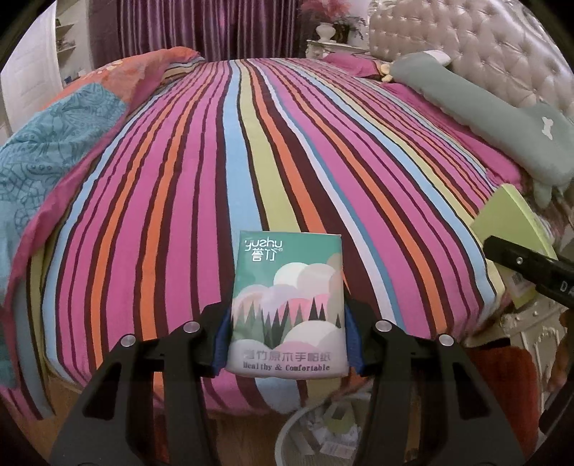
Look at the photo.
Quick one: depth of point [333, 132]?
Answer:
roughly 36.2 centimetres
Point [301, 386] nearer to the lens than point [263, 144]? True or false?
Answer:
true
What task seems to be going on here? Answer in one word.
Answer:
Tidying
I need to know which of the green tissue pack at [289, 305] and the striped cover at [251, 143] is farther from the camera.
Answer:
the striped cover
Give an estimate of the distance between the green tissue pack at [289, 305] and the striped cover at [251, 143].
Answer:
roughly 29.5 centimetres
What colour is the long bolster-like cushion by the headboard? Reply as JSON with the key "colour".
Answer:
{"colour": "grey"}
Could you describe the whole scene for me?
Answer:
A bed with a colourful striped cover fills most of the view, with curtains behind it and a tufted headboard on the right. In front, a black gripper holds a packet printed with trees, and part of another gripper with a packet shows at the right edge.
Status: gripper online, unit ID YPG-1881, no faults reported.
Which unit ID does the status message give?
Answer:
YPG-1881
